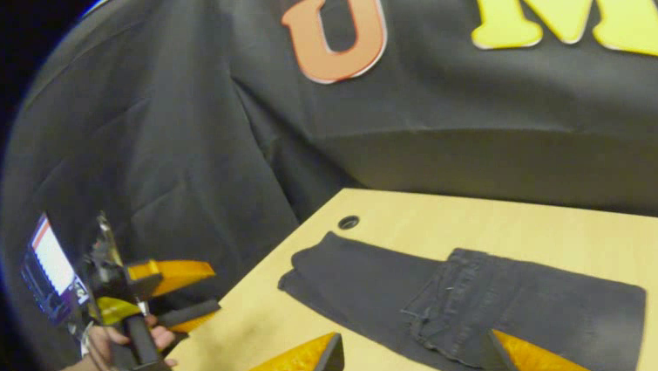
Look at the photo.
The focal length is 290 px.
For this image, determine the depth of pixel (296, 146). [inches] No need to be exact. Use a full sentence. Along the camera's viewing axis, pixel (296, 146) is 29 inches out.
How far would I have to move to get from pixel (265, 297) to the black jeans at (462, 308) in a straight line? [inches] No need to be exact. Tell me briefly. Straight-line distance, pixel (265, 297) to the black jeans at (462, 308): 15 inches.
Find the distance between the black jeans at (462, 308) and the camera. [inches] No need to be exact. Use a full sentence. As far as I can tell, the black jeans at (462, 308) are 11 inches from the camera.
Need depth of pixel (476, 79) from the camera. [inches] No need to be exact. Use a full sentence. From the lens, pixel (476, 79) is about 16 inches away.
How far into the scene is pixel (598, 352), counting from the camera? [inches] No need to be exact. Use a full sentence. From the lens, pixel (598, 352) is about 5 inches away.
